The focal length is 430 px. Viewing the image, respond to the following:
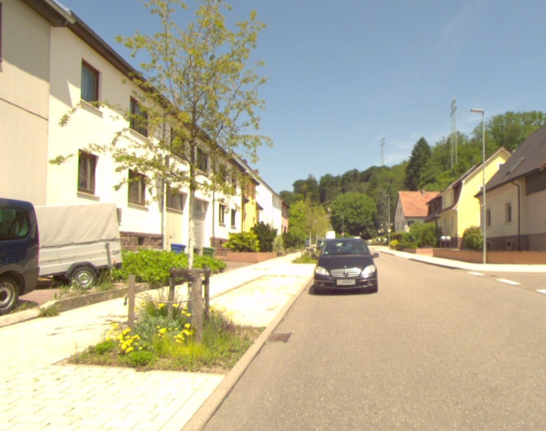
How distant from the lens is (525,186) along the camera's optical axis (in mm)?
24285

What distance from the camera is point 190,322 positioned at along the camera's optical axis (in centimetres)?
601

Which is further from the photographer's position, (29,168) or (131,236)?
(131,236)

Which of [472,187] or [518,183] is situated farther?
[472,187]

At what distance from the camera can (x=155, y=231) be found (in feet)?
65.3

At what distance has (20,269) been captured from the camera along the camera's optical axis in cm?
796

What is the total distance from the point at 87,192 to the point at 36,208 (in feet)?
8.11

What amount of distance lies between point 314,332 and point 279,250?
3151 centimetres

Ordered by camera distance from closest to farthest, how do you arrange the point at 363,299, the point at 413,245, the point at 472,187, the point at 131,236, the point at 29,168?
the point at 363,299
the point at 29,168
the point at 131,236
the point at 472,187
the point at 413,245

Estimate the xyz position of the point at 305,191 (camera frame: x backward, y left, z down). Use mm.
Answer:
(-30809, -2664, -1648)

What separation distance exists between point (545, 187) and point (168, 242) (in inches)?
786

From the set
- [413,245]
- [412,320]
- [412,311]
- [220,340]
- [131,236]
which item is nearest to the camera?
[220,340]

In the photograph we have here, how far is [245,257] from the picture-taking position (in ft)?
91.9

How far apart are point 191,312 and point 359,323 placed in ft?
12.2

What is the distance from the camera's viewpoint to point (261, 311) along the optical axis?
32.2 ft

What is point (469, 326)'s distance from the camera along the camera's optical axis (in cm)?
732

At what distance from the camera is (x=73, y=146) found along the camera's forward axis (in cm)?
1429

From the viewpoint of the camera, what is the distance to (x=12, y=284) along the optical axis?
7.91 meters

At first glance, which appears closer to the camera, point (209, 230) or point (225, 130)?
point (225, 130)

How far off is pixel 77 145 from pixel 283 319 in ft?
30.1

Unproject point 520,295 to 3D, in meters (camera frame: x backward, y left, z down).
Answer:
(-10.79, -6.85, 2.18)

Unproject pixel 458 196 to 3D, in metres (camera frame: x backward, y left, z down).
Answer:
(-41.41, -18.98, -1.90)

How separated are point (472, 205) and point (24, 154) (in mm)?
38198
